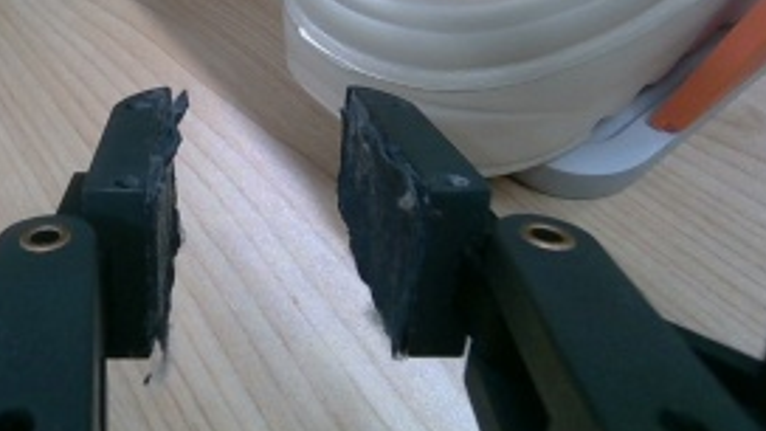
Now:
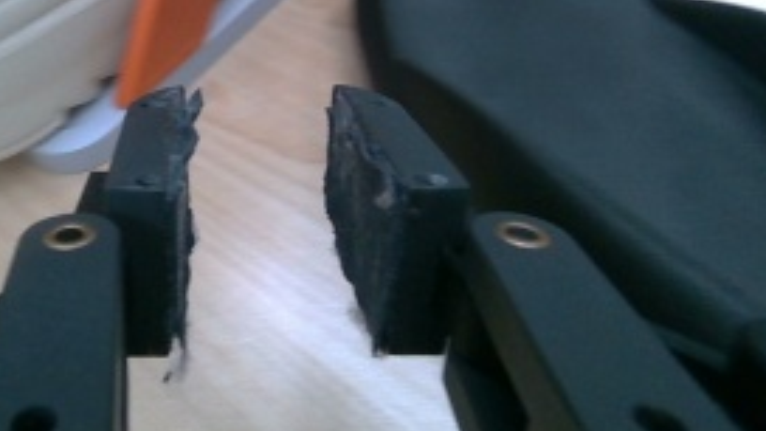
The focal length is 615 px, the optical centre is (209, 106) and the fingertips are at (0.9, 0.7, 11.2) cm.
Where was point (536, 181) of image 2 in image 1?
out of view
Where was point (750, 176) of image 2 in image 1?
out of view
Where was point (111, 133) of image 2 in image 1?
[651, 160]
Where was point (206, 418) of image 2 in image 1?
out of view
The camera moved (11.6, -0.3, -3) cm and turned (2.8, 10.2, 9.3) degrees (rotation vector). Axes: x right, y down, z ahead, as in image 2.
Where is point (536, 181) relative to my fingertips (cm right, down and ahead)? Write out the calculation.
Same point in image 1: out of view, so can't triangulate
Depth by eye ≈ 13.4 cm
Right of the camera = (x - centre x) · depth / focal length = (536 - 209) · 13.4 / 615 = 7.1 cm
Down from the camera = (y - centre y) · depth / focal length = (181 - 106) · 13.4 / 615 = 1.6 cm
From the fingertips = (right, down, depth) - fingertips = (7.1, 1.6, 13.4) - (0.9, 0.7, 11.2) = (6.2, 0.9, 2.2) cm
Between the fingers? no
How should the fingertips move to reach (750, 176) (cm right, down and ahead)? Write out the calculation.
Same point in image 1: out of view, so can't triangulate
Depth by eye ≈ 14.8 cm
Right of the camera ≈ 13.2 cm
Down from the camera ≈ 1.7 cm
From the fingertips = (right, down, depth) - fingertips = (13.2, 1.7, 14.8) - (0.9, 0.7, 11.2) = (12.3, 1.0, 3.6) cm
Between the fingers? no
